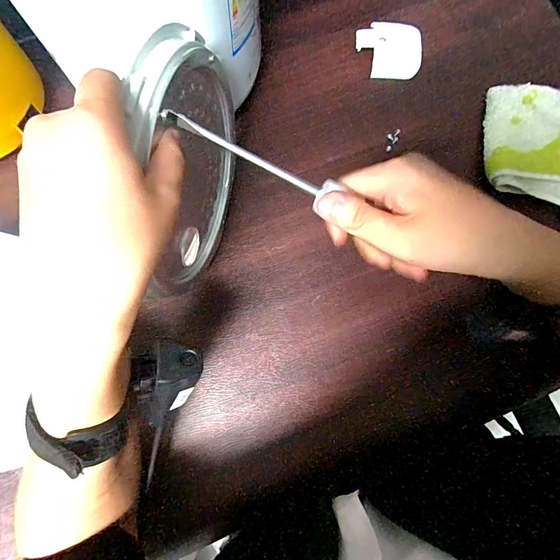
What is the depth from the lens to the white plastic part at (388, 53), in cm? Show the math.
Opposite edges: (355, 49), (422, 49)
Physical size across the line of sight ≈ 8.2 cm
Size in pixels = 422 − 355 = 67 px
Focal length ≈ 360 px
Depth = focal length × physical size / size in pixels = 360 × 8.2 / 67 = 44.1 cm
